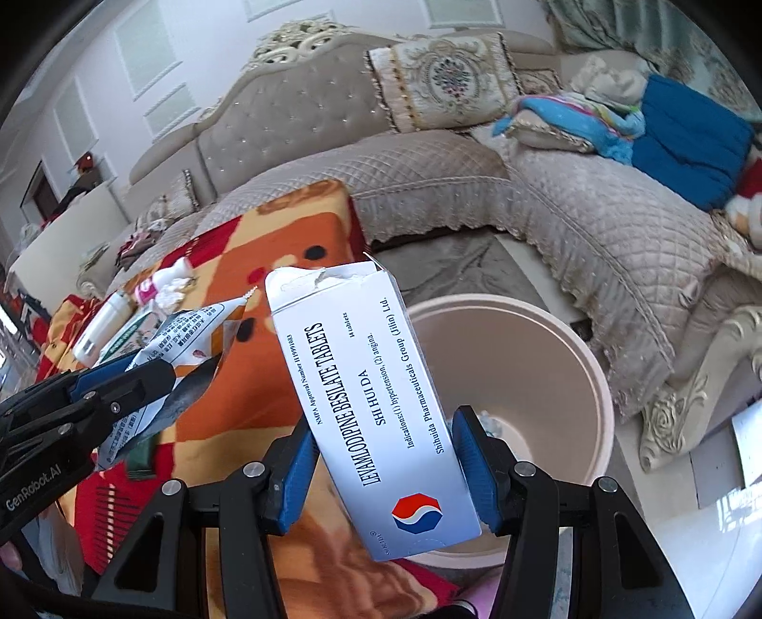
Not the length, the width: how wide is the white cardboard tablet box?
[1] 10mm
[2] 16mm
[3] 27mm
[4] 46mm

4

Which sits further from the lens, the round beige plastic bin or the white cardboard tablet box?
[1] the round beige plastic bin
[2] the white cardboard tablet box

1

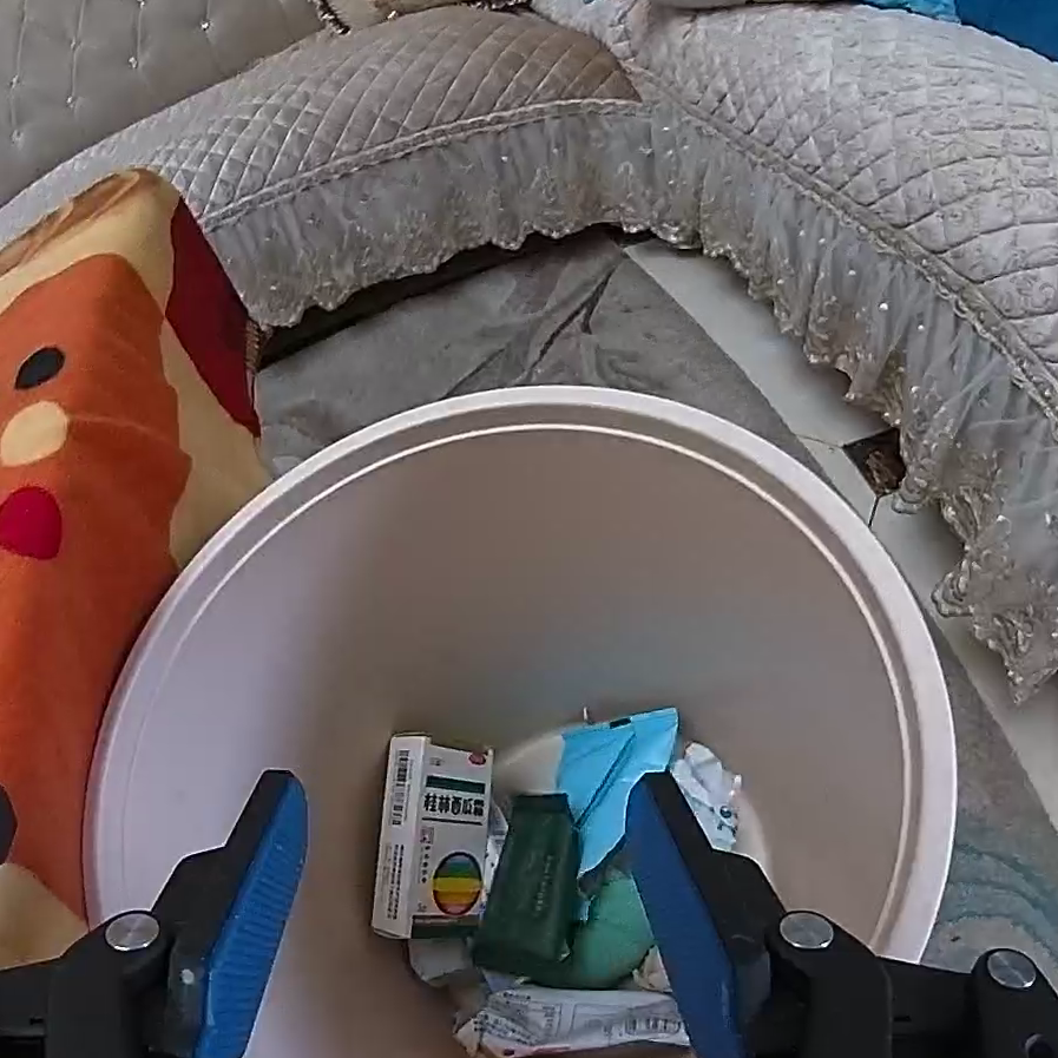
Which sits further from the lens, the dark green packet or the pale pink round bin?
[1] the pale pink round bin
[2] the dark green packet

2

